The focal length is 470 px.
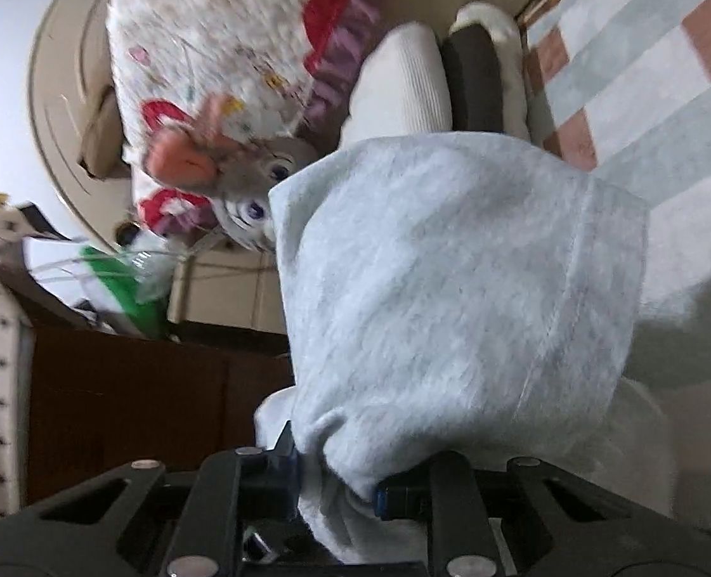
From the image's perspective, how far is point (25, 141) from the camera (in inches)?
44.49

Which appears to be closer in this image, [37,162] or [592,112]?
[592,112]

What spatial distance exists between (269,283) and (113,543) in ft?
2.978

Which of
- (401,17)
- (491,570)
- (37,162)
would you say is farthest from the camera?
(37,162)

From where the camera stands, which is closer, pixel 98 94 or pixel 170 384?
pixel 170 384

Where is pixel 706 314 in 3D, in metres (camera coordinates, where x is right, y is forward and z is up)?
(0.224, 0.239, -0.012)

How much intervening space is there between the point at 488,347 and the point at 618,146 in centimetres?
33.3

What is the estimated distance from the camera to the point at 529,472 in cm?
8.3

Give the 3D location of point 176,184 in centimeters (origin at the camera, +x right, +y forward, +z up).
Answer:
(-27.7, 68.9, 16.6)

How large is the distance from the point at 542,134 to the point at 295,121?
45.6 cm

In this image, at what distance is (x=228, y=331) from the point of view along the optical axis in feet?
2.965

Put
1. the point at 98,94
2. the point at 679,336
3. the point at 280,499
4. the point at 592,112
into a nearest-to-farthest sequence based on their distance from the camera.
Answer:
the point at 280,499
the point at 679,336
the point at 592,112
the point at 98,94

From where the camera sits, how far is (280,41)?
589 millimetres

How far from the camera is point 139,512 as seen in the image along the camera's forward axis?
0.066m

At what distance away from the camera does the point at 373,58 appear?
46.1 centimetres

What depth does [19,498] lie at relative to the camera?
0.459 meters

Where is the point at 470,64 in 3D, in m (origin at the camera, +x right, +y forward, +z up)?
(0.116, 0.425, 0.225)

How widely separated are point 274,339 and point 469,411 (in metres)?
0.861

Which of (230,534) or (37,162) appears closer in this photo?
(230,534)

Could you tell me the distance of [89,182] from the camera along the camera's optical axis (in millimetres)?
1129

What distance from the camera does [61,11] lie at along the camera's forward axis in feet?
3.827

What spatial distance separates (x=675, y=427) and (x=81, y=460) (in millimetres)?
655

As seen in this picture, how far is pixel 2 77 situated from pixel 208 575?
5.699ft
